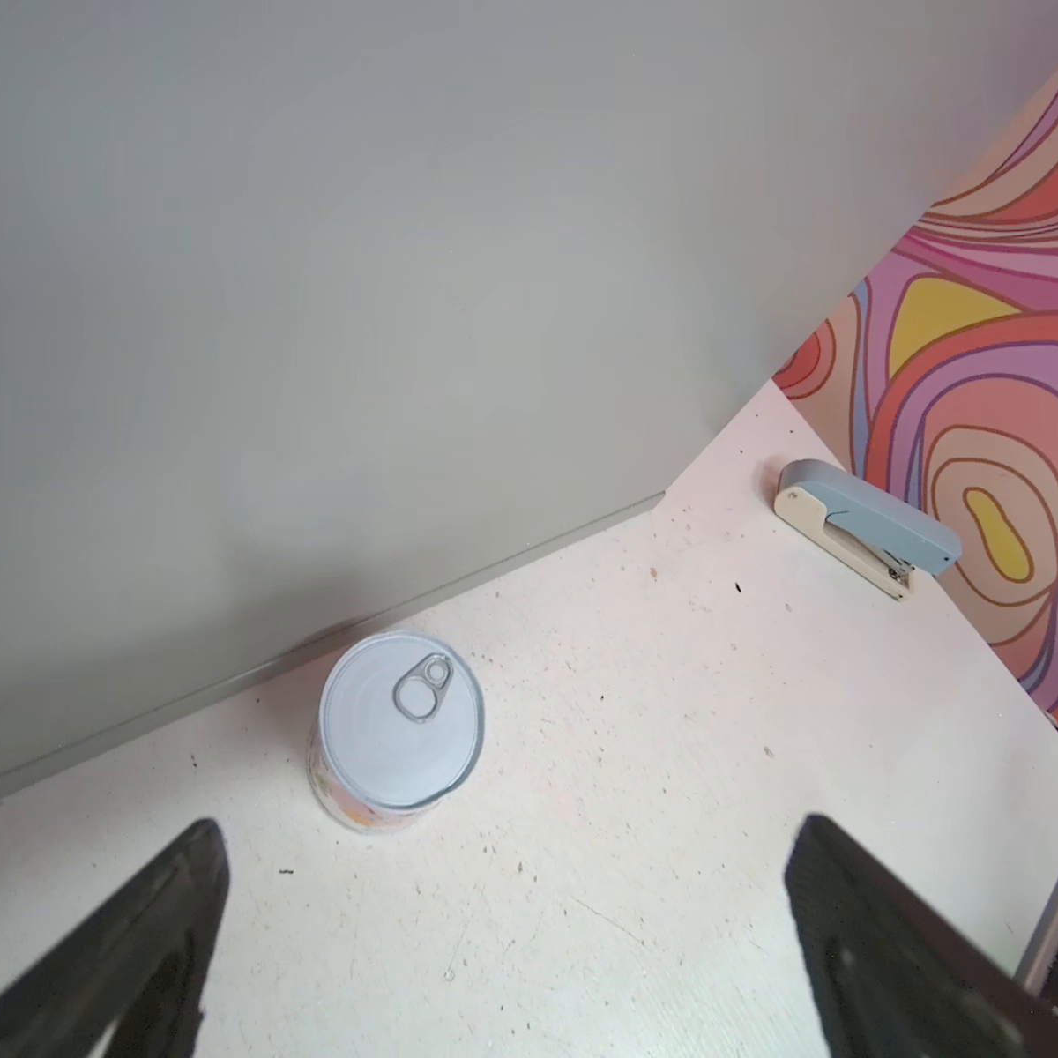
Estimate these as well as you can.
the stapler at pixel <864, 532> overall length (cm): 15.4
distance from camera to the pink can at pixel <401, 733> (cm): 26.0
